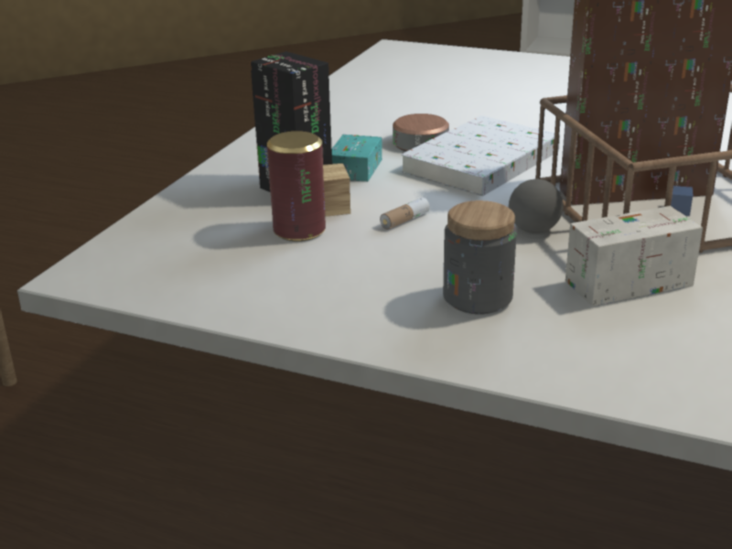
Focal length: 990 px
[request] At what distance from the camera does the can near (296,186) appear, in m? A rough figure will do. Leave out the unit.
[reply] 1.2
[request] At what distance from the camera does the cube near (682,199) appear, in m? A rough figure will do. Leave out the unit.
[reply] 1.3
[request] At what distance from the camera does point (521,239) appear, in m? A rough figure will do. Leave out the unit.
[reply] 1.2
[request] At what distance from the camera does the book near (478,155) appear, in m? A rough figure will do. Leave out the unit.
[reply] 1.4
[request] At what distance from the camera does the box near (358,156) appear, in m? A rough figure will do. Leave out the unit.
[reply] 1.4
